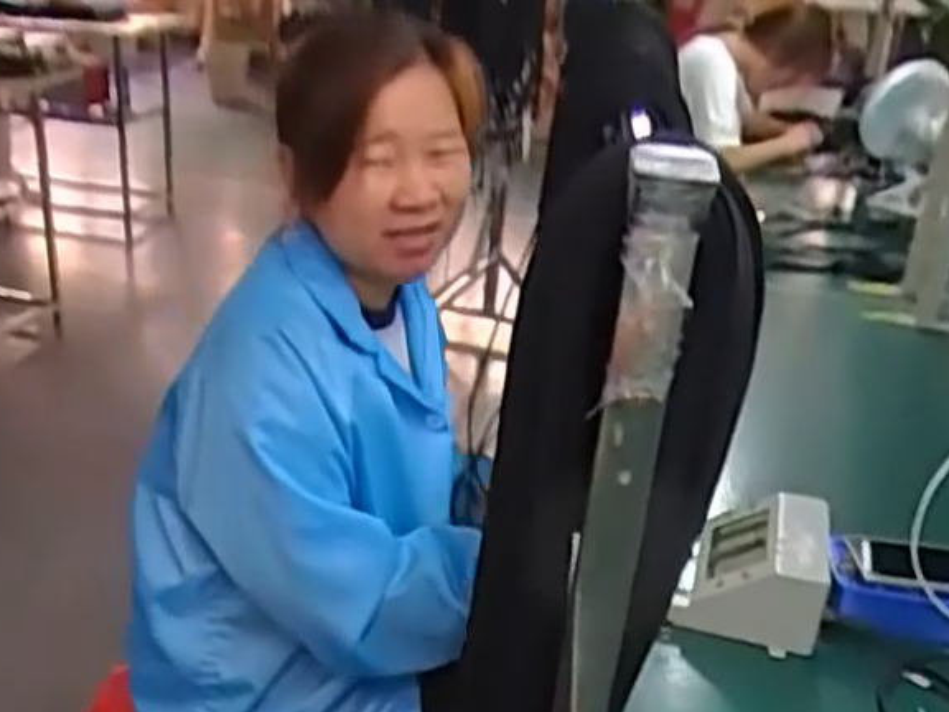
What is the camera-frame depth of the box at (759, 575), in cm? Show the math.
Edge pixels: (780, 492), (780, 658)
Real span parallel to the image plane ≈ 16.5 cm
Apparent span = 658 - 492 = 166 px
Focal length ≈ 1130 px
Distance = focal length · real span / apparent span = 1130 · 16.5 / 166 = 112.3 cm
